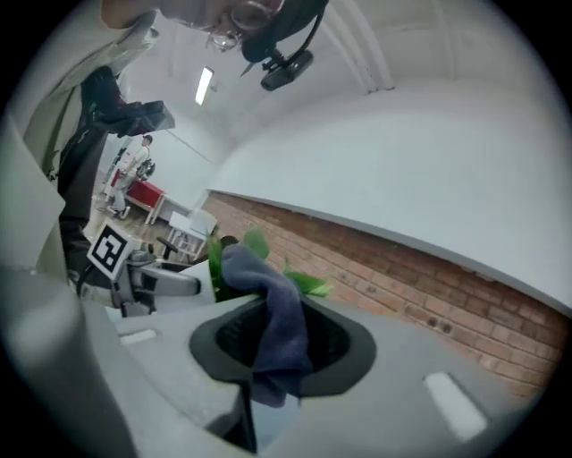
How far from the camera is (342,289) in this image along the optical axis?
1.853 feet

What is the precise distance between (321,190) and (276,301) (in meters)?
0.667

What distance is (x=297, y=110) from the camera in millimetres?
1295

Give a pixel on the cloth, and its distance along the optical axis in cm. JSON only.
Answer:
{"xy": [277, 321], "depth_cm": 8.6}

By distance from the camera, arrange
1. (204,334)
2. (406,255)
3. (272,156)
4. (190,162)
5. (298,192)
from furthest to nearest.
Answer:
(190,162), (272,156), (298,192), (406,255), (204,334)

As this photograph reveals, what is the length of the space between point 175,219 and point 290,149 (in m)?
1.649

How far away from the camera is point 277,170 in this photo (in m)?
1.035

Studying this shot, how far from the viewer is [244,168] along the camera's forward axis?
1516 mm

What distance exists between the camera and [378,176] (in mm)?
502

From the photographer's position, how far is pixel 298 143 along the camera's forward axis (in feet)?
3.227

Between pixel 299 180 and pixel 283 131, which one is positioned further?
pixel 283 131

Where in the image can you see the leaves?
[304,284]

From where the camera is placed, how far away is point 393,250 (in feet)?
1.590

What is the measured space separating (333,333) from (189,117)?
4498 mm

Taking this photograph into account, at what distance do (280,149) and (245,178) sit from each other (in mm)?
492

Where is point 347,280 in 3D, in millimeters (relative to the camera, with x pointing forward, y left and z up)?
(568, -274, -241)

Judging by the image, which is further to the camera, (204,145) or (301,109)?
(204,145)

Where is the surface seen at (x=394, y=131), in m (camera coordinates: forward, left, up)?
(0.498, -0.555, 0.503)

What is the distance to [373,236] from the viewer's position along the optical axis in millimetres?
564
